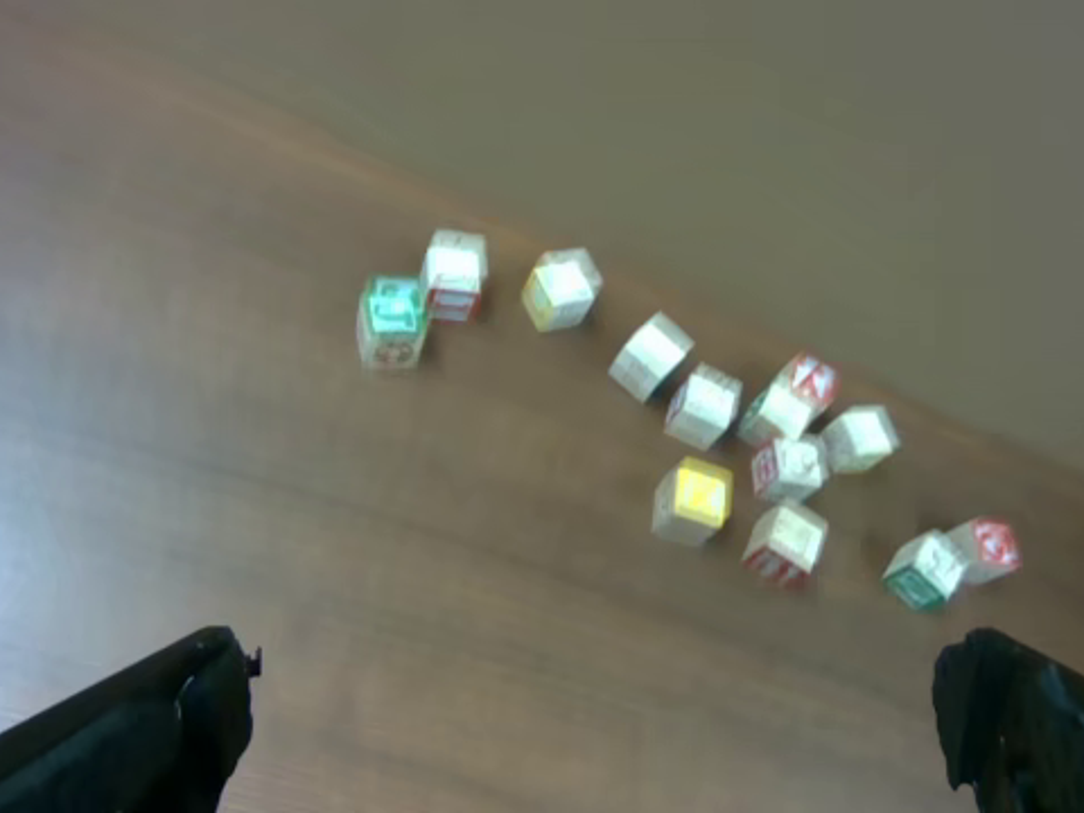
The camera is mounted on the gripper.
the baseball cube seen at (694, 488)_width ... 3.9 centimetres
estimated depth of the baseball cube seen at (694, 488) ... 39.5 centimetres
